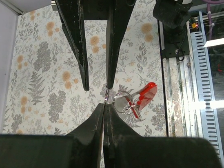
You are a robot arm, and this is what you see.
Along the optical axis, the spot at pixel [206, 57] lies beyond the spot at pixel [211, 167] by 44.6 cm.
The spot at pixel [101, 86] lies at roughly 57.2 cm from the camera.
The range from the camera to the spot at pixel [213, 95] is 44.6 cm.
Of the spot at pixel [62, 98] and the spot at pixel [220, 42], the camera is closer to the spot at pixel [220, 42].
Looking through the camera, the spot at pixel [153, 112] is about 49.2 cm away.
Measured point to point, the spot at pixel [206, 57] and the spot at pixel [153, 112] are 22.6 cm apart.
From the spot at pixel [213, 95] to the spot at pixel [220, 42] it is 16.2 cm.
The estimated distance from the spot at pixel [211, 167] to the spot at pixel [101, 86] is 54.6 cm.
